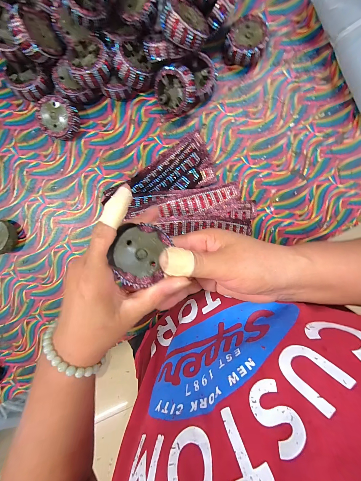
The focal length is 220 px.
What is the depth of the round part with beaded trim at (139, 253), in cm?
18.5
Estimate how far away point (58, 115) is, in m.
0.29
